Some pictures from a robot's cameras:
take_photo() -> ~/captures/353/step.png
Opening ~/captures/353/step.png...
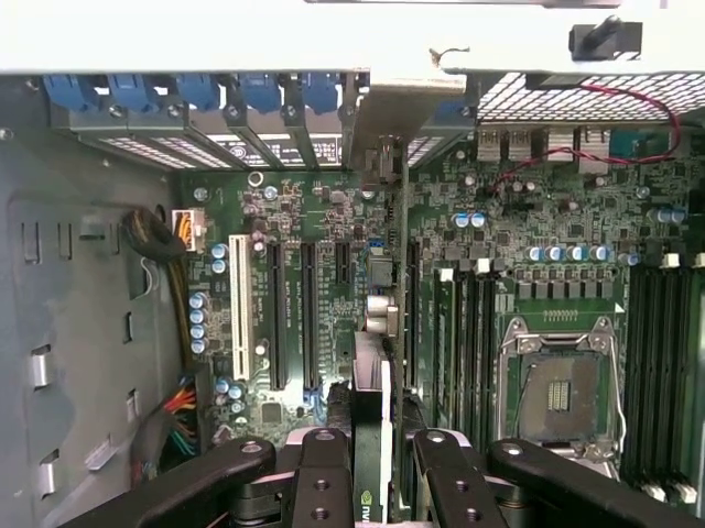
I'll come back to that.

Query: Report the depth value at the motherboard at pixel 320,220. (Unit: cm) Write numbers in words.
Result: Twenty-six centimetres
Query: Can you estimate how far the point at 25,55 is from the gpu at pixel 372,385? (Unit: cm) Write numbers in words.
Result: Thirteen centimetres
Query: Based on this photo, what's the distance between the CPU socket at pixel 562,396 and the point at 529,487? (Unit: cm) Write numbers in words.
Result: Twenty-one centimetres
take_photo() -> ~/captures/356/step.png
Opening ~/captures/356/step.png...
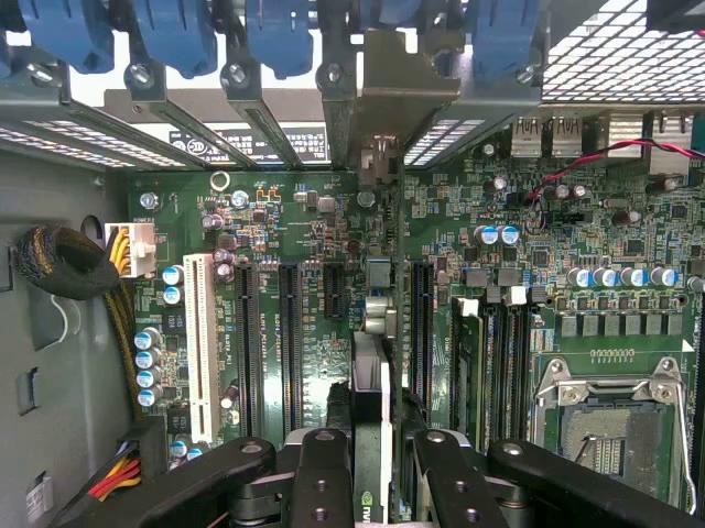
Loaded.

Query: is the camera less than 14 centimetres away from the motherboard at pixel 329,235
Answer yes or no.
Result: No
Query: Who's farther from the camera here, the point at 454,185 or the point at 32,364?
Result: The point at 454,185
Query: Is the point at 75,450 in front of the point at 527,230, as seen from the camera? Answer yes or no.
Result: Yes
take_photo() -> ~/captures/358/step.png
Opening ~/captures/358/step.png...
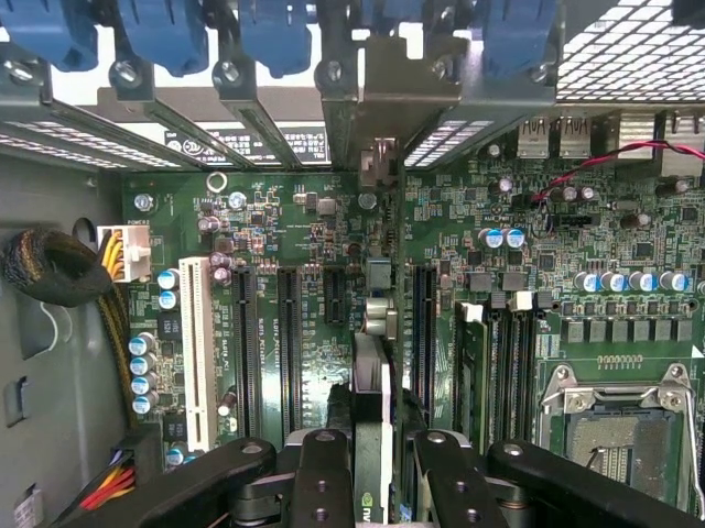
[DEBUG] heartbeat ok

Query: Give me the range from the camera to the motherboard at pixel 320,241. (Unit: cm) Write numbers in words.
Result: Twenty centimetres
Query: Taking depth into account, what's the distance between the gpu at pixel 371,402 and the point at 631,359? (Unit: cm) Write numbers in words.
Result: Fifteen centimetres
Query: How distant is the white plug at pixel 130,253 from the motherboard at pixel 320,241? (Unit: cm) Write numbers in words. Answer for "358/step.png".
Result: Eight centimetres
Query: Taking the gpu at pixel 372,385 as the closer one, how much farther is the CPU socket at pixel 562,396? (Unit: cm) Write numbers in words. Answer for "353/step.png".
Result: Fourteen centimetres
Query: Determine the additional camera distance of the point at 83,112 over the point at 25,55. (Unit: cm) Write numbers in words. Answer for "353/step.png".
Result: Four centimetres
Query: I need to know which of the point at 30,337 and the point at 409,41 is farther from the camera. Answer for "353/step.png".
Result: The point at 30,337
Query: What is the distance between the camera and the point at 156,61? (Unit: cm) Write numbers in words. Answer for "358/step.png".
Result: Eight centimetres
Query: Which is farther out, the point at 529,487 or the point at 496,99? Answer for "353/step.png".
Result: The point at 496,99
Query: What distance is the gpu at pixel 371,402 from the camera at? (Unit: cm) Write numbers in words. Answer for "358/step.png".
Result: Thirteen centimetres
